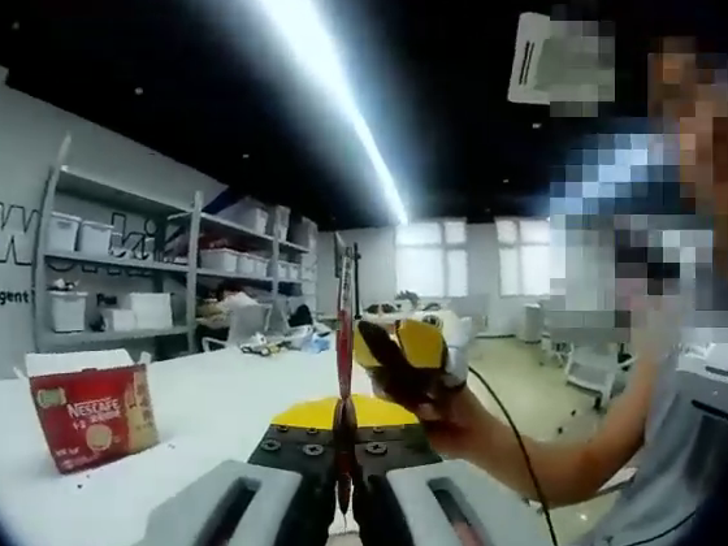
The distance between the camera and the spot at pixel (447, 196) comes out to 4.41 m.
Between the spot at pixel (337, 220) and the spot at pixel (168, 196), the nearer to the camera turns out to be the spot at pixel (168, 196).
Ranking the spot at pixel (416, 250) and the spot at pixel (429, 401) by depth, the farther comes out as the spot at pixel (416, 250).
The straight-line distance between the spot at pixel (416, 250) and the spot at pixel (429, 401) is 5.37 m.
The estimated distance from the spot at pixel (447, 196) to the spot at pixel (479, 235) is 1.21 m.
